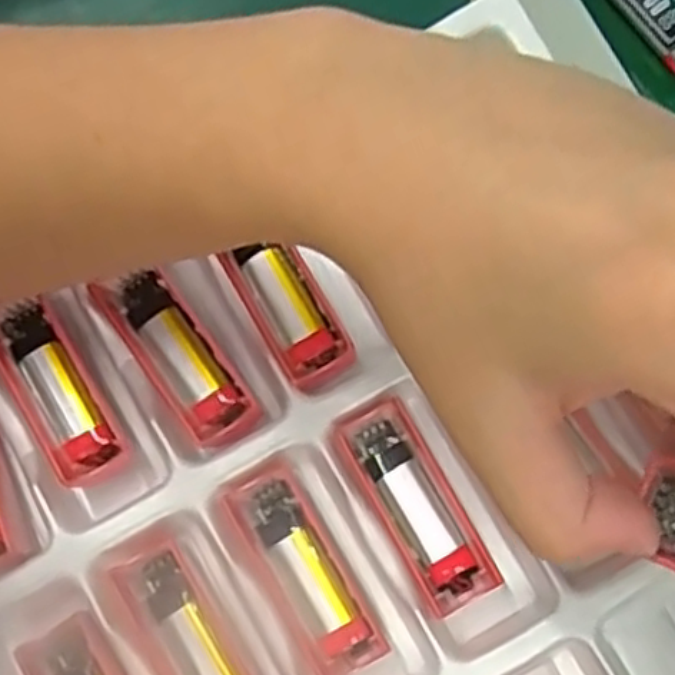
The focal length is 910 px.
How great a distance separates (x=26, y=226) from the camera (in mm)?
273

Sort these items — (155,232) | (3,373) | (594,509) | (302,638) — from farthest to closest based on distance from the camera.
(3,373) > (302,638) > (155,232) > (594,509)

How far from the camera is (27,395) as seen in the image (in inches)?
14.09

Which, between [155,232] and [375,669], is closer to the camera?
[155,232]

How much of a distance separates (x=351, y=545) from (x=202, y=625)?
0.200ft

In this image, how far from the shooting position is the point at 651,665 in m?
0.33

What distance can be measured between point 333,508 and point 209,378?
0.223 ft

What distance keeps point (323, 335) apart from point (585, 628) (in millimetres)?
144

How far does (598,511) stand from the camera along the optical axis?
207mm

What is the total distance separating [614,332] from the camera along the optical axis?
16.8cm

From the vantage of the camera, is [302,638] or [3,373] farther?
[3,373]

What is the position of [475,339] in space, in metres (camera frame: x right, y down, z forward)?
(0.029, 0.001, 0.192)

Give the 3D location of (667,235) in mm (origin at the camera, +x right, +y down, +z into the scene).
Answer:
(61, -19, 167)

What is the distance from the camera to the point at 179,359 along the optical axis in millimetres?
354

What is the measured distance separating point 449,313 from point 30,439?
0.717ft

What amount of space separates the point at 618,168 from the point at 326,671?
215 mm

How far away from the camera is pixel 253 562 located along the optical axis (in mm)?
332

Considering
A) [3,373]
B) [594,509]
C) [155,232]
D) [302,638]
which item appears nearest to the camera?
[594,509]

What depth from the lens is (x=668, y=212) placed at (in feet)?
0.56

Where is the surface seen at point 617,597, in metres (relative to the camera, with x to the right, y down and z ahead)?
(0.100, 0.093, 0.312)

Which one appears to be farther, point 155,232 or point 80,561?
point 80,561

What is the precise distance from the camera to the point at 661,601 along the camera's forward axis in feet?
1.06

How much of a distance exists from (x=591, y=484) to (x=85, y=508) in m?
0.21
